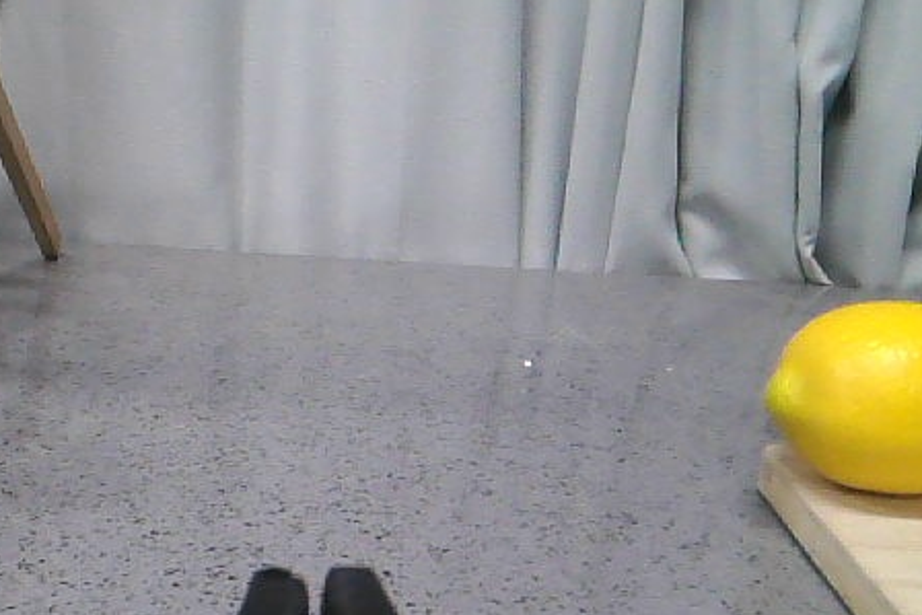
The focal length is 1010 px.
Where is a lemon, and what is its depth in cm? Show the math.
Pixel: (871, 387)
Edges: (869, 303), (869, 490)
Span in pixels = 490 − 303 = 187 px
Physical span ≈ 6.3 cm
Depth = focal length × physical span / span in pixels = 1010 × 6.3 / 187 = 34.0 cm
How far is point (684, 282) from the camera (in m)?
0.686
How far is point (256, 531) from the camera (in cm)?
34.9
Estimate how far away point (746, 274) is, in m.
0.708
